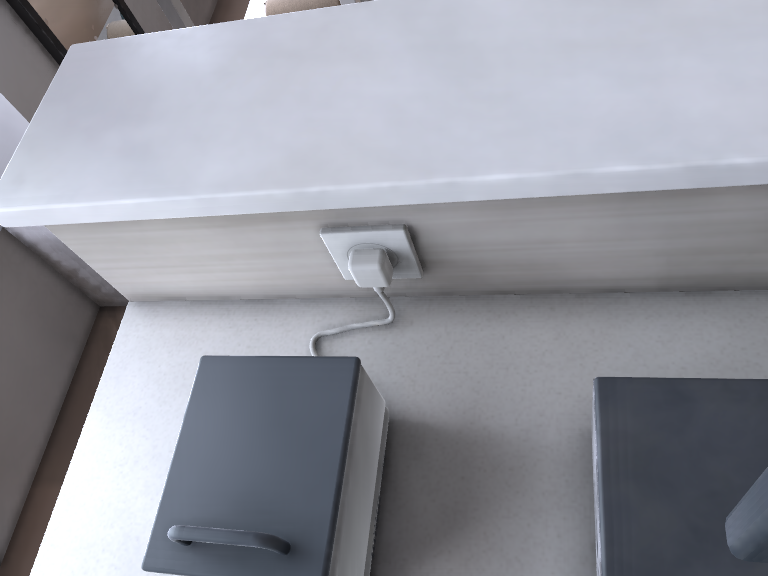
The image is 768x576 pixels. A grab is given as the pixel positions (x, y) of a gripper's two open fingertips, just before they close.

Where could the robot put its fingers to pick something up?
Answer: [[228, 565], [238, 519]]

